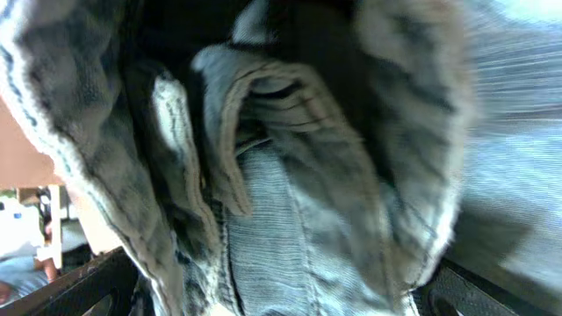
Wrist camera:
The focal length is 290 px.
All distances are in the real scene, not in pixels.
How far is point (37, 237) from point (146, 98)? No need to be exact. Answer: 2.29m.
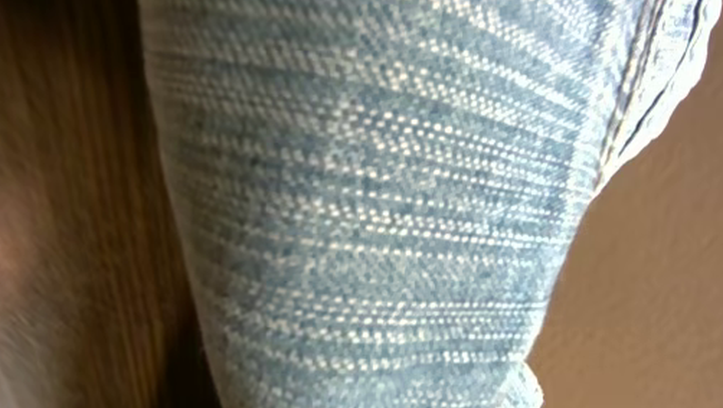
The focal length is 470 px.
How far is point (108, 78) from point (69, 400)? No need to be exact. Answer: 0.08m.
